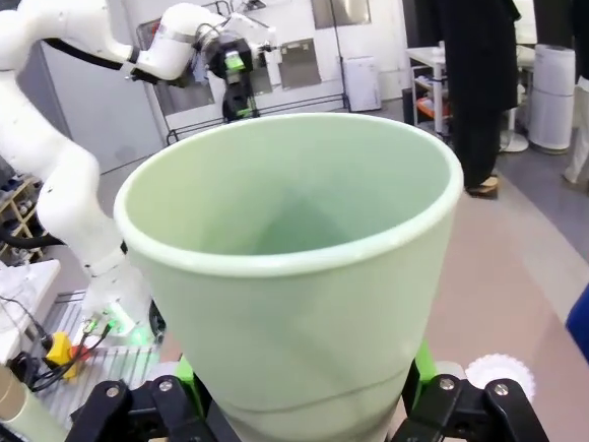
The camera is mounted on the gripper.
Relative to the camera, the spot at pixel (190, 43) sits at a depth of 2.3 feet.
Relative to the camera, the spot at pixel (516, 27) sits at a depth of 7.1 feet.
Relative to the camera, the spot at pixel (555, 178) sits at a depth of 7.0 feet.
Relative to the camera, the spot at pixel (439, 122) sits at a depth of 8.8 feet.
